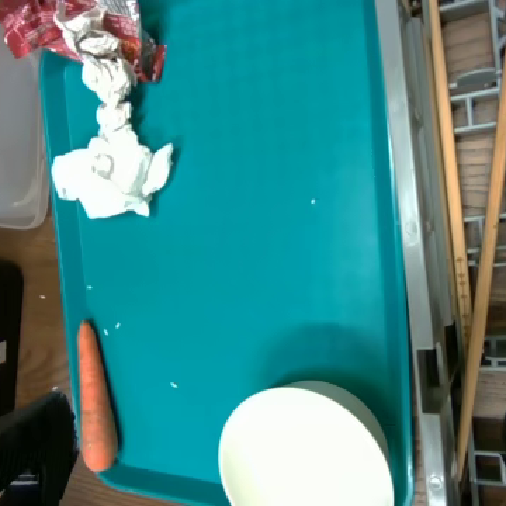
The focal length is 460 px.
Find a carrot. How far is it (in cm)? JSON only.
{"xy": [99, 422], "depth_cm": 39.6}
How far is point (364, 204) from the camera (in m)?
0.307
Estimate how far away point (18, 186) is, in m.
0.399
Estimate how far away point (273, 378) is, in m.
0.346
